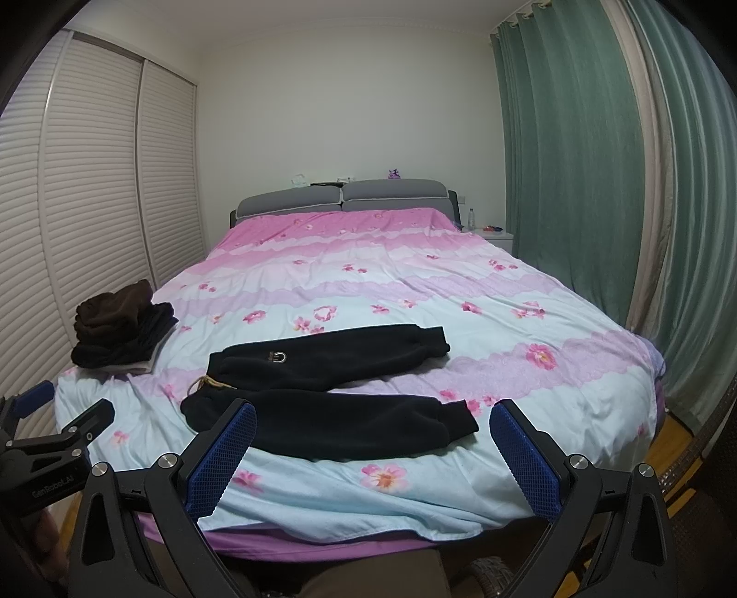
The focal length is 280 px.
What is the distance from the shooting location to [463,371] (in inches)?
21.85

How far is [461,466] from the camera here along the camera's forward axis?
355 mm

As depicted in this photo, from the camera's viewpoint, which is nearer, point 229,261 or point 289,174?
point 229,261

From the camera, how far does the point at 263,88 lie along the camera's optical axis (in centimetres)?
186.2

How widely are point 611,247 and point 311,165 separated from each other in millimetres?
2424

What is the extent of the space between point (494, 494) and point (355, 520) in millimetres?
199

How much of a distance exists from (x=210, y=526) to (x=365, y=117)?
277.2 cm

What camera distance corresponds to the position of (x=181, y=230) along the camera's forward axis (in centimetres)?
196.6

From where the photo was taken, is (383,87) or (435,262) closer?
(435,262)

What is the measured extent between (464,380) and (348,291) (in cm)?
46.0

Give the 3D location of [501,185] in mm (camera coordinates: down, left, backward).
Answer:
(-1287, -1263, -2357)

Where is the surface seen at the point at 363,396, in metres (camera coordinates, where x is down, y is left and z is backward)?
(0.136, 0.015, -0.465)

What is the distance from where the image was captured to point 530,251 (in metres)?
2.062

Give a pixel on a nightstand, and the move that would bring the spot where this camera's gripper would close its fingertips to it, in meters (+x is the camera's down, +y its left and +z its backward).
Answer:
(495, 234), offset (-0.806, -1.157, -2.289)

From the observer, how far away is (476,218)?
2525mm

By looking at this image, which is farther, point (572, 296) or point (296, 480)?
point (572, 296)

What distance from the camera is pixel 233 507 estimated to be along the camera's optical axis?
0.273m

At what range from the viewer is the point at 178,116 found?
157.3cm
